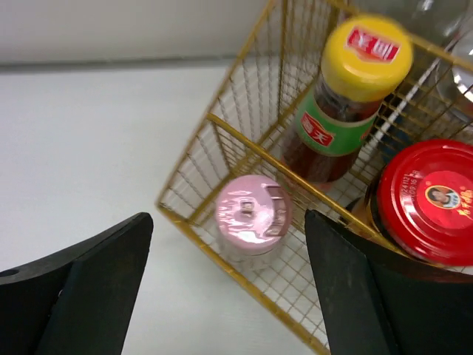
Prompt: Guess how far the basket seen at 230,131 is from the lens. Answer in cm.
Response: About 18.7 centimetres.

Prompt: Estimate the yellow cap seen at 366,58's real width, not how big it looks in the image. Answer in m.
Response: Somewhere near 0.033 metres.

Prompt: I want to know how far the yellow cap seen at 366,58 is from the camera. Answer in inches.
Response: Estimated at 4.4 inches.

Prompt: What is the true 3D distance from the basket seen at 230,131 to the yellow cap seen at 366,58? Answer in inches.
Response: ~3.7 inches

